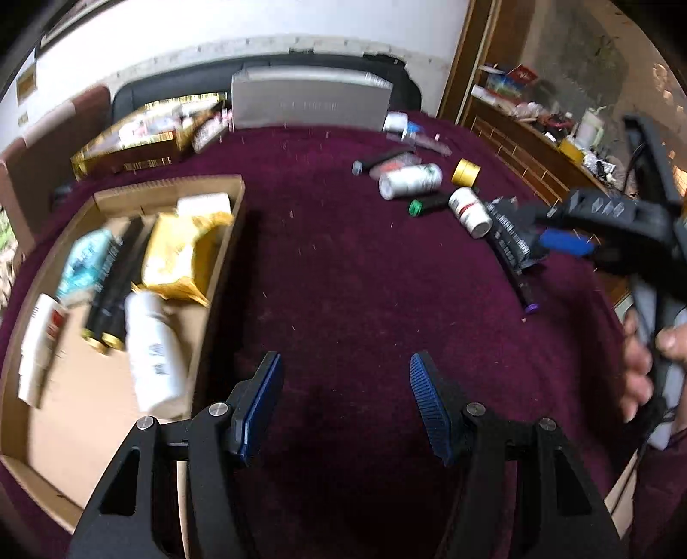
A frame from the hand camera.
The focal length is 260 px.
[request] Distance of pixel x=435, y=371 from the lens?
[reply] Depth: 9.7 cm.
[request] depth from camera for pixel x=527, y=308
[reply] That's 21.7 cm.
[request] depth from camera for pixel x=330, y=105
[reply] 37.8 cm from the camera.
[request] Work out how far pixel x=268, y=361 is from the camera's viewpoint.
[reply] That's 10.4 cm.
[request] camera distance: pixel x=176, y=252 less than pixel x=528, y=370?
[reply] yes
[request] Distance between pixel x=527, y=308 and pixel x=330, y=105 please
[reply] roughly 43.0 cm
